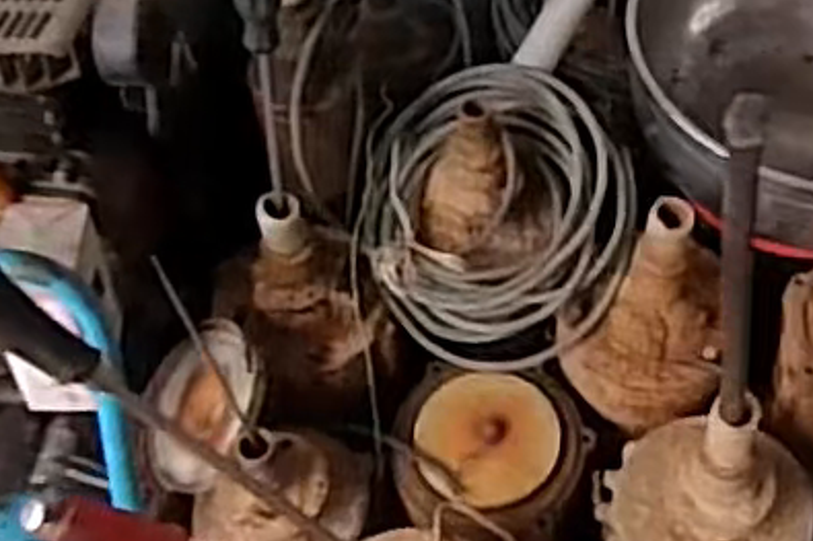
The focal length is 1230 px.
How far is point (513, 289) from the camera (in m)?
0.985
